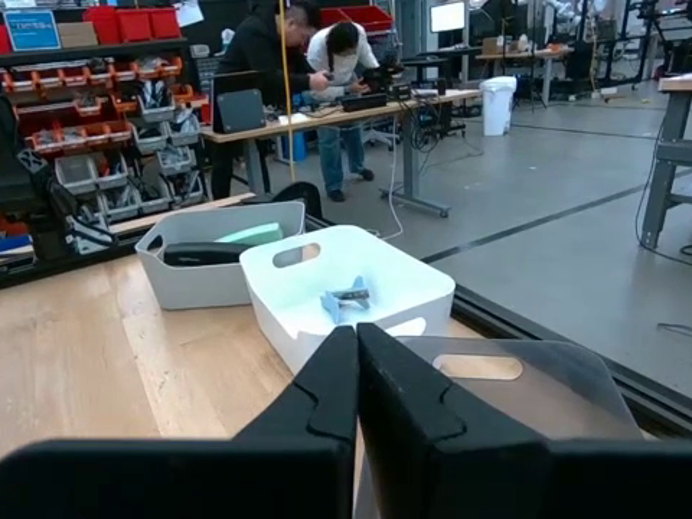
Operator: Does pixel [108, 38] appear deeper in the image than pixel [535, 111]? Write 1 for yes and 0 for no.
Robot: 0
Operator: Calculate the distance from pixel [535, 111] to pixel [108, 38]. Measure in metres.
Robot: 4.96
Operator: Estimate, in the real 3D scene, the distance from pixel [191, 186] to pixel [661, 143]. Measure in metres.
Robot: 2.23
